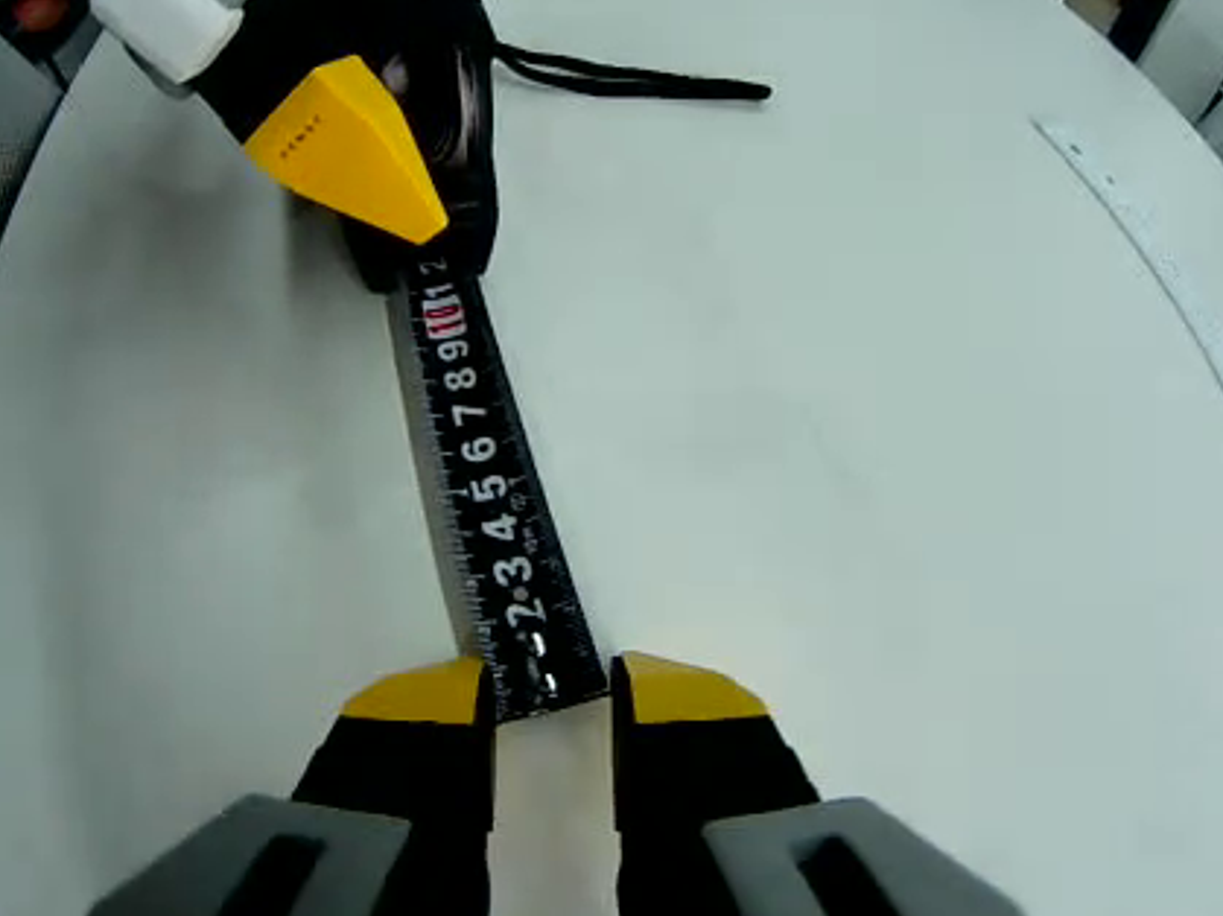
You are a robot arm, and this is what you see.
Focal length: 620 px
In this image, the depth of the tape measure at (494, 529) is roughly 12.7 cm.
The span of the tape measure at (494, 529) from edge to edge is 2.5 cm.
